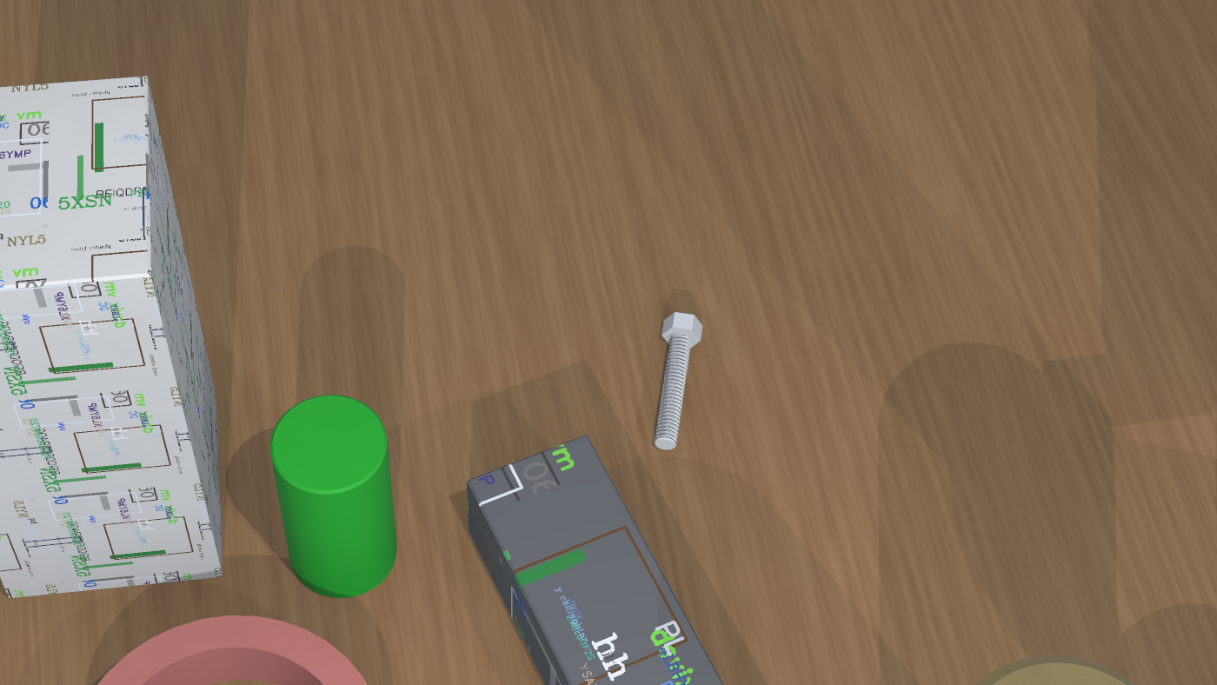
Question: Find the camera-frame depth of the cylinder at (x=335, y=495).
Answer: 65.8 cm

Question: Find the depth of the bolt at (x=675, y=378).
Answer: 76.0 cm

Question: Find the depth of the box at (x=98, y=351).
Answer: 60.0 cm

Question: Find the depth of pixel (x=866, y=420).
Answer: 76.5 cm

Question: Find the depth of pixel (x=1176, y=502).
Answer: 75.0 cm

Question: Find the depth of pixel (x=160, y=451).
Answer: 64.8 cm

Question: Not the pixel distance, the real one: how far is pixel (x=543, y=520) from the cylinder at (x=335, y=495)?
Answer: 7.5 cm

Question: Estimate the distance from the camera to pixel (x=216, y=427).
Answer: 74.6 cm

